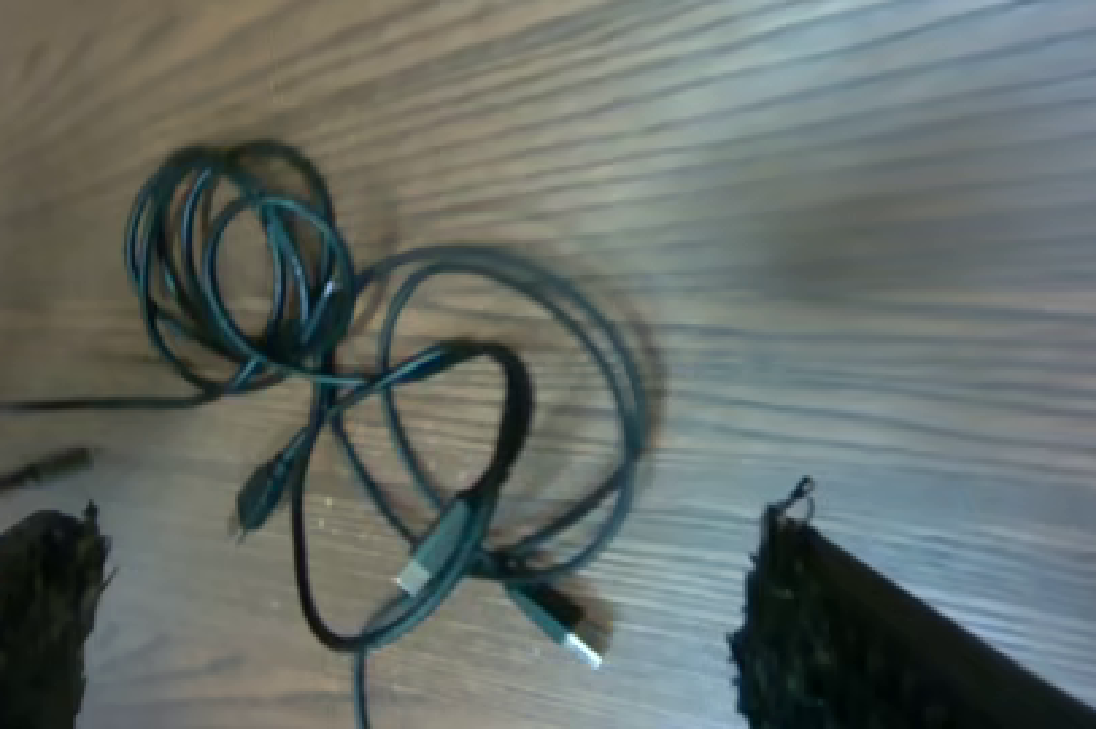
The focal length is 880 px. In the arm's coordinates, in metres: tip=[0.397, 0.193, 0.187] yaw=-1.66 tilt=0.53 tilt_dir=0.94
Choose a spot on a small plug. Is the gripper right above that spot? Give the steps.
Small plug: at (552, 608)
Going straight down, the gripper lands at: (724, 259)
Error right in the picture ≈ -0.051 m
Error up in the picture ≈ -0.133 m
Picture right, in the arm's axes = (cos(yaw), sin(yaw)) = (cos(-1.66), sin(-1.66)) = (-0.089, -0.996)
Picture up, in the arm's axes = (-sin(yaw), cos(yaw)) = (0.996, -0.089)
Move = error right × picture right + error up × picture up = -0.051 × (-0.089, -0.996) + (-0.133) × (0.996, -0.089) = (-0.128, 0.063) m
Goal = tip + move = (0.397, 0.193) + (-0.128, 0.063) = (0.269, 0.256) m
Distance to move = √((-0.128)² + 0.063²) = 0.143 m
Lined up (within 0.02 m)? 0.143 ≥ 0.02, so no
